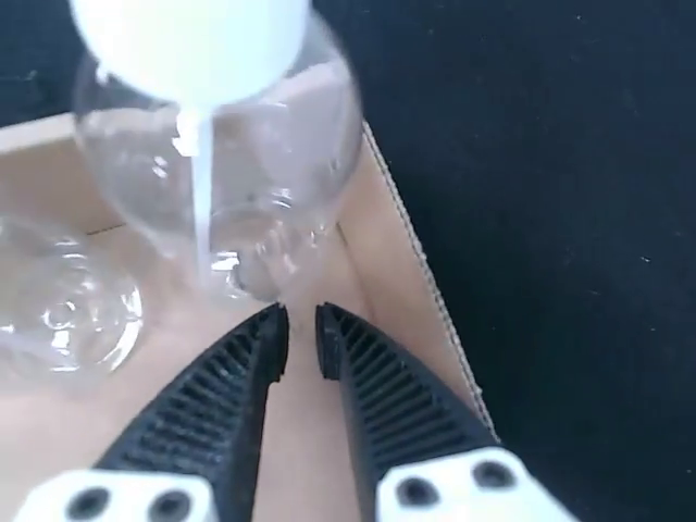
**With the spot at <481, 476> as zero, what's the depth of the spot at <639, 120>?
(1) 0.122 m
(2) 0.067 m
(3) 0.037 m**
(1)

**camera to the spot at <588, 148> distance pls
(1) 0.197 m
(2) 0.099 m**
(1)

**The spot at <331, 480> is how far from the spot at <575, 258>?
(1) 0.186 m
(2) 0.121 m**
(2)

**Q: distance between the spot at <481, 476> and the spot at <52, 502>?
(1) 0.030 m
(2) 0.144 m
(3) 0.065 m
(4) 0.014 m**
(3)

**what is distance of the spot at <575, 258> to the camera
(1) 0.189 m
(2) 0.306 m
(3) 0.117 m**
(1)

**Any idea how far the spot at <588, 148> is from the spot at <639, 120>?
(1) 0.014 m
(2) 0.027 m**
(2)

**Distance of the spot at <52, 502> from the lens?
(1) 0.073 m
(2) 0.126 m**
(1)

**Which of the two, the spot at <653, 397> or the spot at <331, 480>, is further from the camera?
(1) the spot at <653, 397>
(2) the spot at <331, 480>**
(1)

